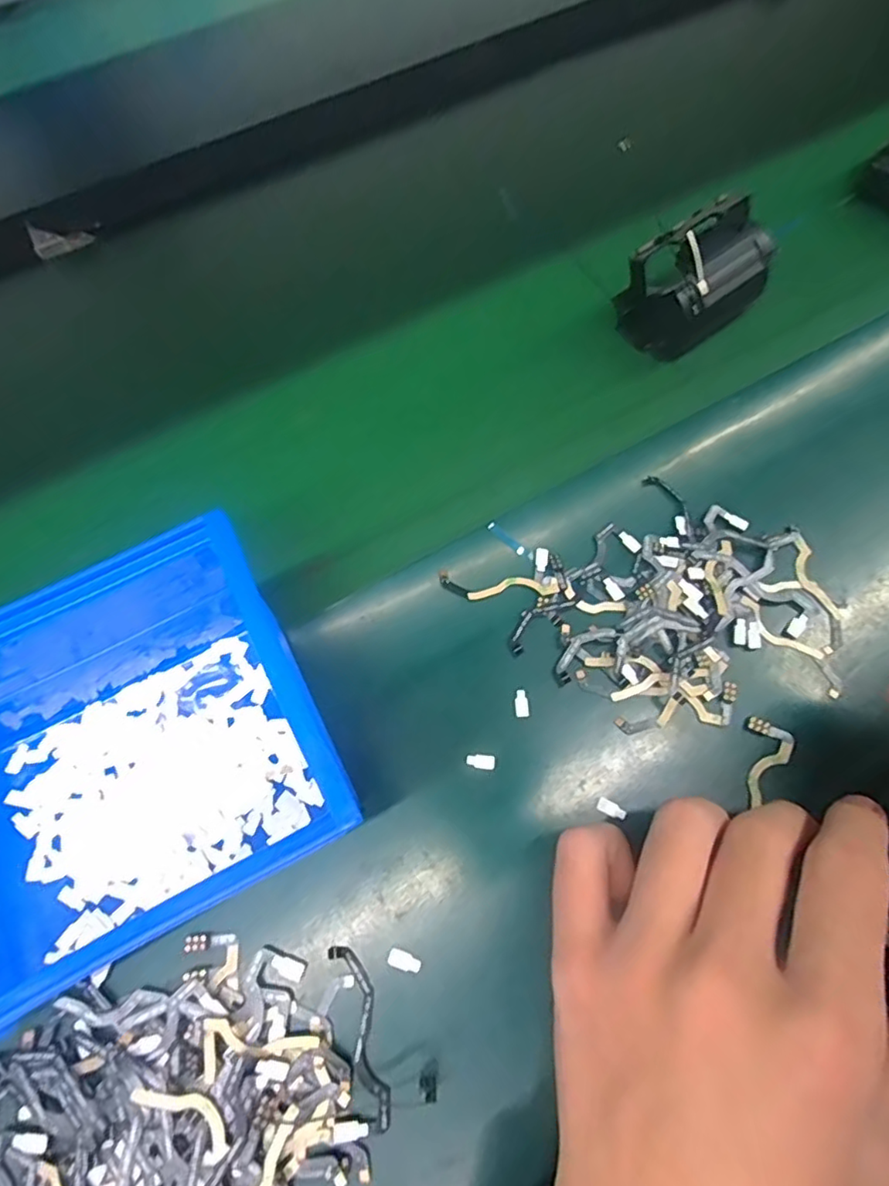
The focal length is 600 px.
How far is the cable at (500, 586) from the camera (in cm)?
25.2
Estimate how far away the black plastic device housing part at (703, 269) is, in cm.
29.9
